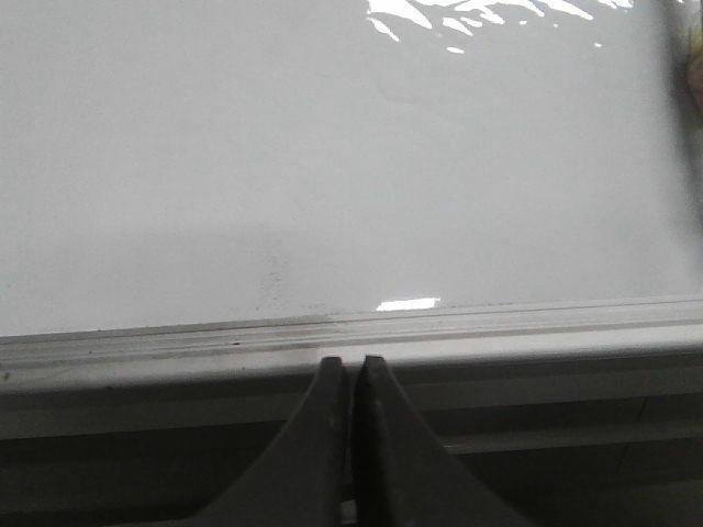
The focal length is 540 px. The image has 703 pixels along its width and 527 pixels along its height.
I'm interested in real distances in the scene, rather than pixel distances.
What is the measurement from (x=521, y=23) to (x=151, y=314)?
0.564 feet

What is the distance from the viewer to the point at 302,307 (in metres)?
0.187

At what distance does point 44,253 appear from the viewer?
187mm

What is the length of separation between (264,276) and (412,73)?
92mm

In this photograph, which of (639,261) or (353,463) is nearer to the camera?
(353,463)

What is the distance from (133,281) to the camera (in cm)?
18.7

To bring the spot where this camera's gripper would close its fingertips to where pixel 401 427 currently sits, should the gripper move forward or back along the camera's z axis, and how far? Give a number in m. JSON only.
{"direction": "back", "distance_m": 0.032}

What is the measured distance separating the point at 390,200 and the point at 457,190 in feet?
0.081

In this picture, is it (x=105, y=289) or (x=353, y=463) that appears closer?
(x=353, y=463)

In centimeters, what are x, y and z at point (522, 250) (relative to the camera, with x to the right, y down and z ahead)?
(6.1, 0.3, 19.6)

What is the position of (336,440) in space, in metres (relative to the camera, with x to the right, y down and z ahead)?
(-0.002, 0.030, 0.081)

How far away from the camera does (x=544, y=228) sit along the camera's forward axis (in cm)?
19.8

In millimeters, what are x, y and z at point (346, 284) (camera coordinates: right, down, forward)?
(-2, 15, 189)

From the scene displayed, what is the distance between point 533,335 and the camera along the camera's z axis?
0.614 feet

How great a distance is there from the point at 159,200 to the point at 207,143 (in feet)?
0.086

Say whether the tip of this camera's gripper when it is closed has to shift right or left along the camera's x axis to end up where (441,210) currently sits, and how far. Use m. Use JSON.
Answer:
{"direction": "right", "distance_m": 0.032}

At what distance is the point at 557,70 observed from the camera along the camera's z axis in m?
0.205

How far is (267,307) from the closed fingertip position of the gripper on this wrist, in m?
0.077

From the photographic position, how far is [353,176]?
19.5cm

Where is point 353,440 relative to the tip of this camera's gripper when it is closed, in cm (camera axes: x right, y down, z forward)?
(0.1, 0.6, -1.1)

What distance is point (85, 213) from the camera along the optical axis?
189 mm

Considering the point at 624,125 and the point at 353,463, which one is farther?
the point at 624,125

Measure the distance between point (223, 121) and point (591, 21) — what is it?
0.144 m

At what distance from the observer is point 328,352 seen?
0.185m

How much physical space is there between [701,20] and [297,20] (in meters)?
0.146
